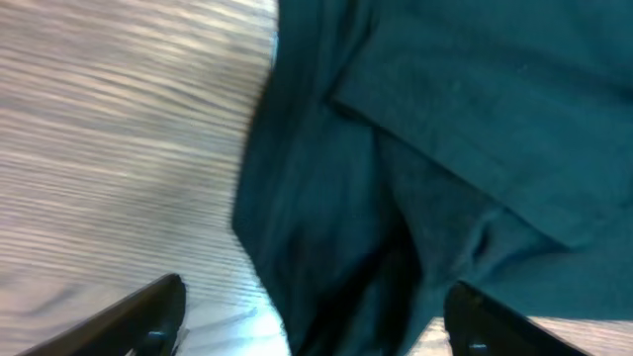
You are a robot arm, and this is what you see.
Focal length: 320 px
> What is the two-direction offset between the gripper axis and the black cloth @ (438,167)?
Right: 2.5 in / up: 0.2 in.
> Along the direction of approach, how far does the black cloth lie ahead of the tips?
Approx. 3.2 in.
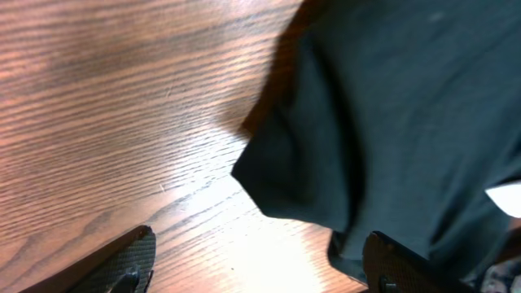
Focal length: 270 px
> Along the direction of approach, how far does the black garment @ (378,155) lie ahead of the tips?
Approx. 2.8 in.
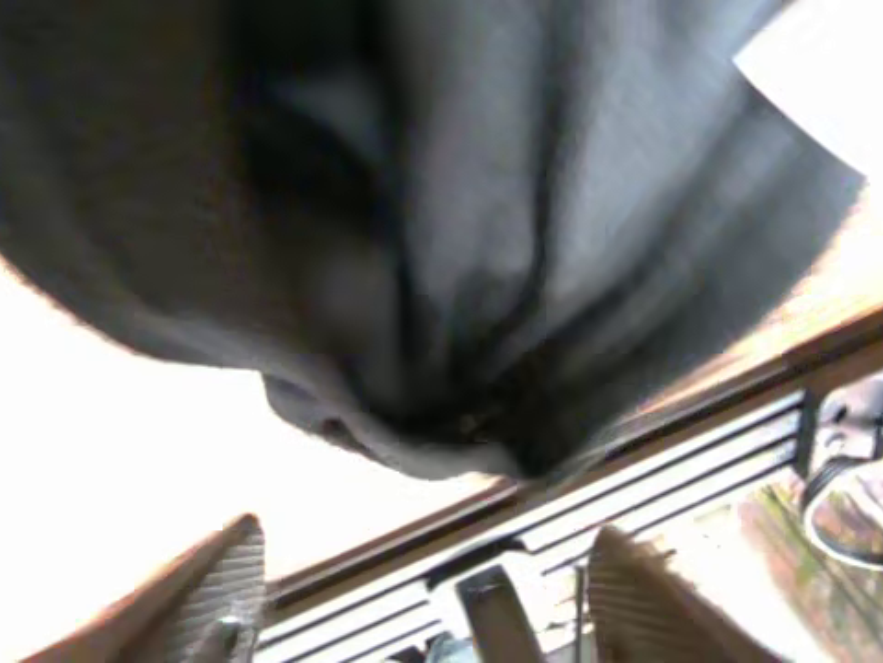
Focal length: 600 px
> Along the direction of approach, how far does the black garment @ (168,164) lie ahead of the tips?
Approx. 1.7 in.
